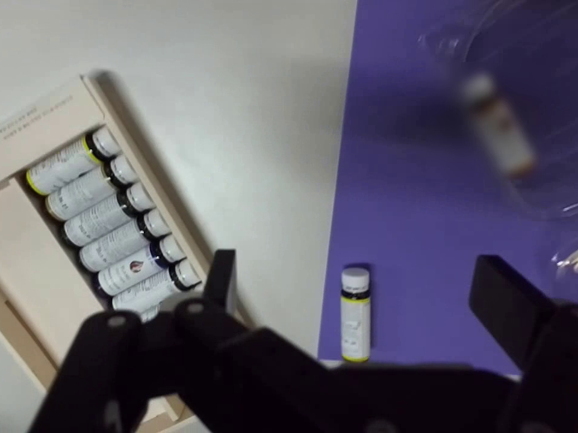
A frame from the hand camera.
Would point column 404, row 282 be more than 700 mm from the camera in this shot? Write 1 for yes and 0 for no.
0

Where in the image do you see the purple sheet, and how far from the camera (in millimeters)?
column 398, row 211, 362 mm

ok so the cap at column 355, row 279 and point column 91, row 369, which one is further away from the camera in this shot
The more distant is the cap at column 355, row 279.

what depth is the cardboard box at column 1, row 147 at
The depth is 319 mm.

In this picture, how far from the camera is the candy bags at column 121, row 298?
I can't tell, because I don't see any candy bags.

